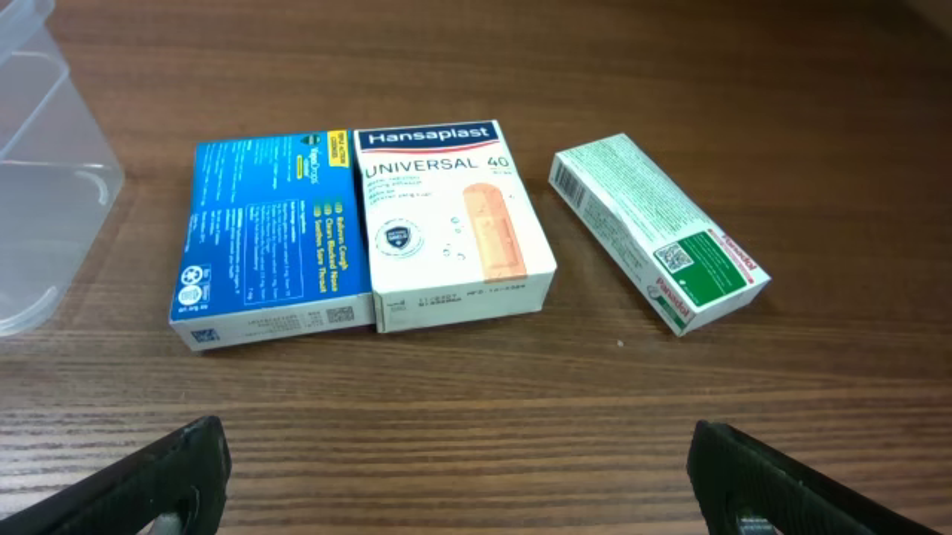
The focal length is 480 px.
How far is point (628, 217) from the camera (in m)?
0.248
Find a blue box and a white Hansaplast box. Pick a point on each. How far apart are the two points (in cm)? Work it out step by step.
Blue box: pixel (272, 283), depth ≈ 20.3 cm
White Hansaplast box: pixel (461, 253), depth ≈ 21.0 cm
Offset in the image plane ≈ 8.1 cm
Depth offset = 21.0 - 20.3 = 0.7 cm
Distance = sqrt(offset in the image plane^2 + depth offset^2) = sqrt(8.1^2 + 0.7^2) = 8.1 cm
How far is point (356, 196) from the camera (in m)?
0.238
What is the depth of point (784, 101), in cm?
38.3
